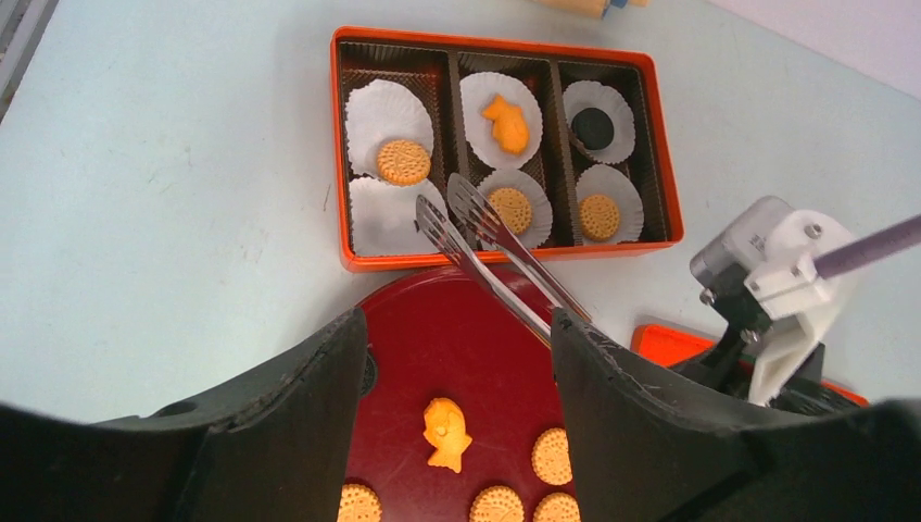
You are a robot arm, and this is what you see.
**so is the round tan cookie @ (404, 162) within 400 millimeters of the fingertips in a straight line or what? Return a boolean.**
true

**with the dark red plate @ (455, 350) as reference, is the fish-shaped cookie @ (445, 435) up or down in the image**
down

**Direction in the image for moving the dark red plate @ (455, 350) to the cookie box @ (420, 60)? Answer up or down.**
up

**If the goal is clearance from the cookie box @ (420, 60), is the correct sideways move for the gripper right or left?**
right

**Relative to the gripper, is the fish-shaped cookie @ (445, 435) on the right or the left in this photo?**
left

